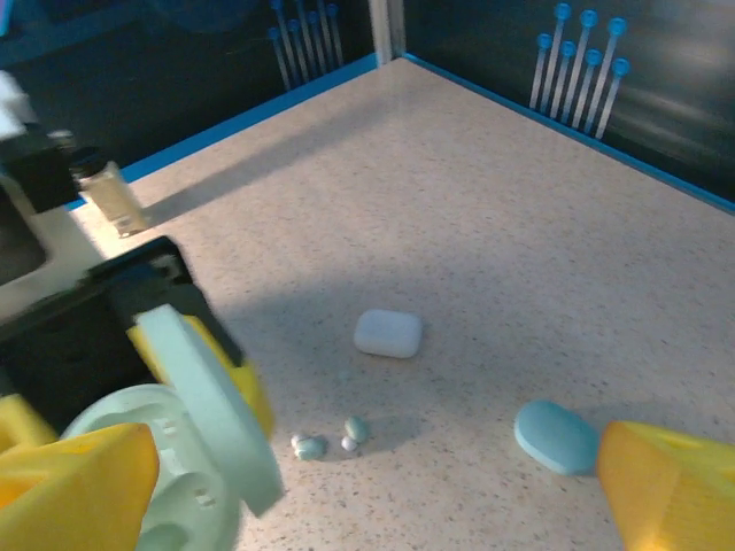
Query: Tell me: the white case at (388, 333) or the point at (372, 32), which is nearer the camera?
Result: the white case at (388, 333)
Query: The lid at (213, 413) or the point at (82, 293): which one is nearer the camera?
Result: the lid at (213, 413)
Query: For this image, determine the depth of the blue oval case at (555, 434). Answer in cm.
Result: 31.9 cm
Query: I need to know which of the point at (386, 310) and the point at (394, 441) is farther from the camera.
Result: the point at (386, 310)
